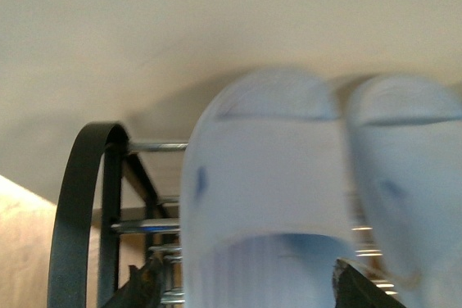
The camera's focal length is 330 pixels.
Measured left/right from the fingertips, the blurred pale blue slipper @ (260, 244) sits 18mm right.
Ignoring sideways offset, the blurred pale blue slipper @ (260, 244) is ahead of the fingertips along the approach axis by 76mm.
